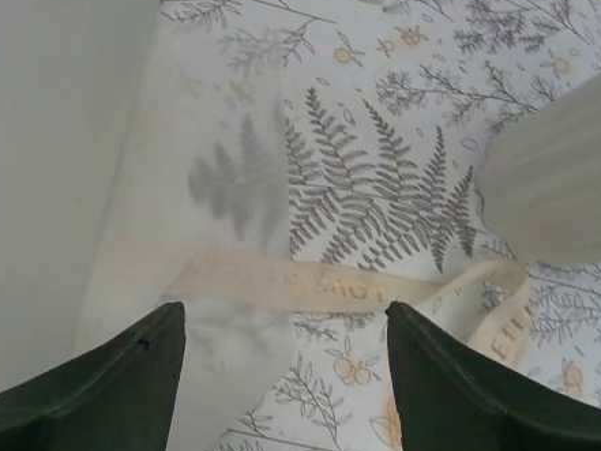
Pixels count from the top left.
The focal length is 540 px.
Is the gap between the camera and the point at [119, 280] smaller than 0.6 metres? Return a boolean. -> true
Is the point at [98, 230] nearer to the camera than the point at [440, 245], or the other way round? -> the point at [98, 230]
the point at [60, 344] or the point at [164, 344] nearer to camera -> the point at [164, 344]
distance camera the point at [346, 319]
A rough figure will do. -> 0.26 metres
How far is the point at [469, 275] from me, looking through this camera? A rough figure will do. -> 0.27 metres
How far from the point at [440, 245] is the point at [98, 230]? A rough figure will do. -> 0.17 metres
